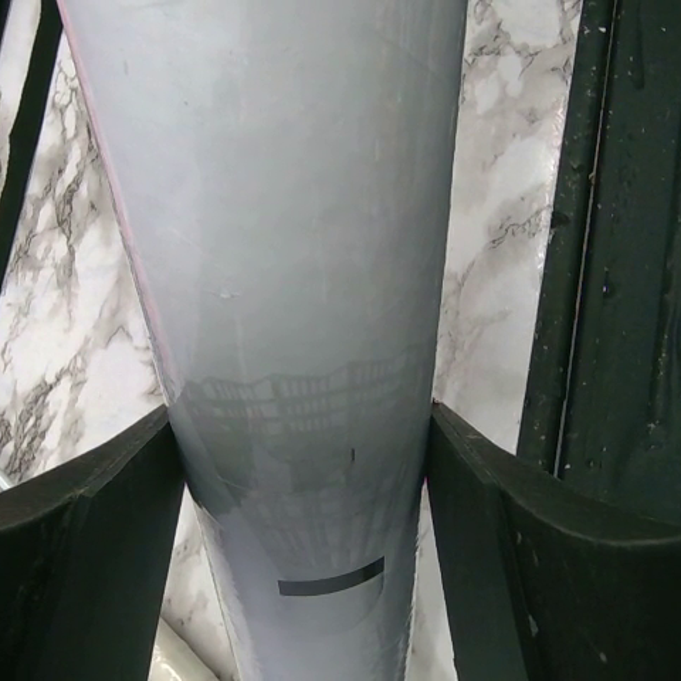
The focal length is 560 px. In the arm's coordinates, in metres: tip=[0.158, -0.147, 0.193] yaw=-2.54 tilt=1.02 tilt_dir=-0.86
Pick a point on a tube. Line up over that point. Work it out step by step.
Tube: at (275, 134)
Going straight down, the gripper lands at: (307, 417)
Gap right in the picture ≈ 0.012 m, ignoring height (the point only appears left of the landing spot because of the viewpoint)
Gap up in the picture ≈ 0.039 m
Picture right, in the arm's axes = (cos(yaw), sin(yaw)) = (cos(-2.54), sin(-2.54)) = (-0.824, -0.566)
Picture up, in the arm's axes = (-sin(yaw), cos(yaw)) = (0.566, -0.824)
Move = gap right × picture right + gap up × picture up = 0.012 × (-0.824, -0.566) + 0.039 × (0.566, -0.824) = (0.012, -0.039) m
Goal = tip + move = (0.158, -0.147) + (0.012, -0.039) = (0.170, -0.186) m
Distance to move = √(0.012² + (-0.039)²) = 0.041 m
Lined up before moving (within 0.02 m)? 0.041 ≥ 0.02, so no
